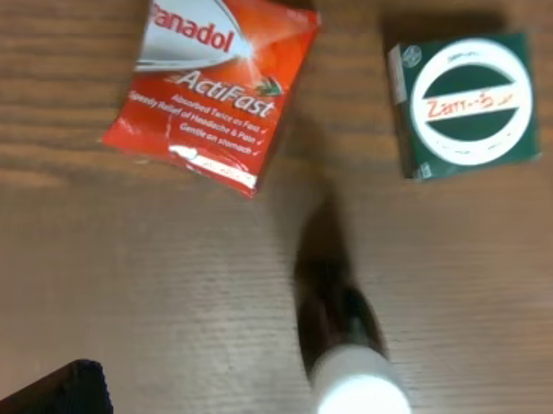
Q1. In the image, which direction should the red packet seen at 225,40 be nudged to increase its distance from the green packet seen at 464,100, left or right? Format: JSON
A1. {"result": "left"}

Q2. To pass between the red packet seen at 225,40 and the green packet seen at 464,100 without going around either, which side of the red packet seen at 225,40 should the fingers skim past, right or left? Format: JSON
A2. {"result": "right"}

